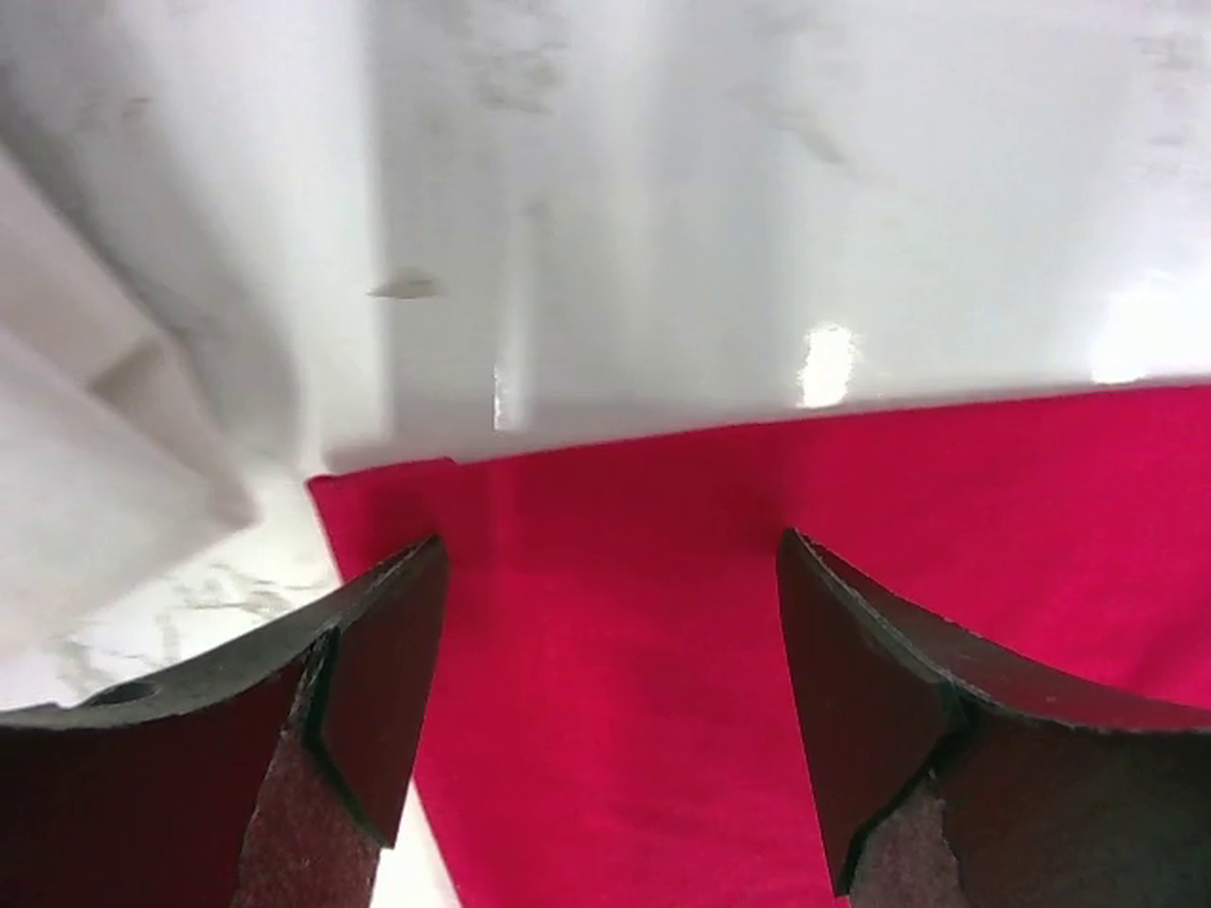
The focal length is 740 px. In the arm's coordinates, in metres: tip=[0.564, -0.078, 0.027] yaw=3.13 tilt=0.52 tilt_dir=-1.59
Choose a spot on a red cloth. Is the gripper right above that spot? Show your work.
Red cloth: pixel (612, 761)
Spot straight below the gripper: (608, 535)
Error right in the image ≈ 0.001 m
Error up in the image ≈ -0.065 m
Image right, in the arm's axes = (cos(yaw), sin(yaw)) = (cos(3.13), sin(3.13)) = (-1.000, 0.012)
Image up, in the arm's axes = (-sin(yaw), cos(yaw)) = (-0.012, -1.000)
Move = error right × image right + error up × image up = 0.001 × (-1.000, 0.012) + (-0.065) × (-0.012, -1.000) = (0.000, 0.065) m
Target = tip + move = (0.564, -0.078) + (0.000, 0.065) = (0.564, -0.013) m
Length of the move = √(0.000² + 0.065²) = 0.065 m
Lined up (within 0.02 m)? 0.065 ≥ 0.02, so no
